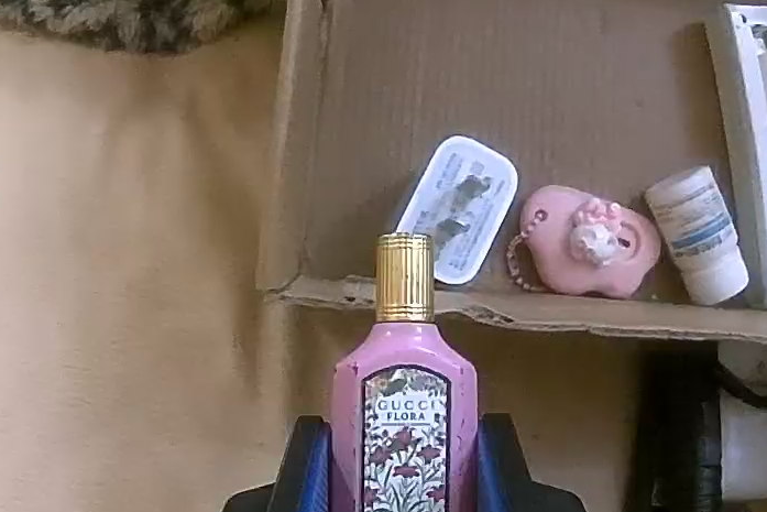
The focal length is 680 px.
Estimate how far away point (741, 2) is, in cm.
25.4
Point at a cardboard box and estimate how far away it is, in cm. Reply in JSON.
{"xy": [629, 323], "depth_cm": 14.8}
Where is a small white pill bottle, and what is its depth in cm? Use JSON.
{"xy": [698, 235], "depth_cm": 22.3}
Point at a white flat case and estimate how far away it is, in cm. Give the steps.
Position in the image: (461, 213)
Opposite edges: (415, 187), (498, 233)
Size in the image = sqrt((498 - 415)^2 + (233 - 187)^2) = 95 px
Real size: about 2.8 cm
Depth = focal length * real size / size in the image = 680 * 2.8 / 95 = 20.0 cm
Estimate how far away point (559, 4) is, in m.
0.24
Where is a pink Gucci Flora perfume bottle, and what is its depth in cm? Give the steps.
Position in the image: (406, 466)
Opposite edges: (330, 402), (478, 402)
Size in the image = 478 - 330 = 148 px
Real size: about 2.3 cm
Depth = focal length * real size / size in the image = 680 * 2.3 / 148 = 10.6 cm
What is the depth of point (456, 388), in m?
0.10
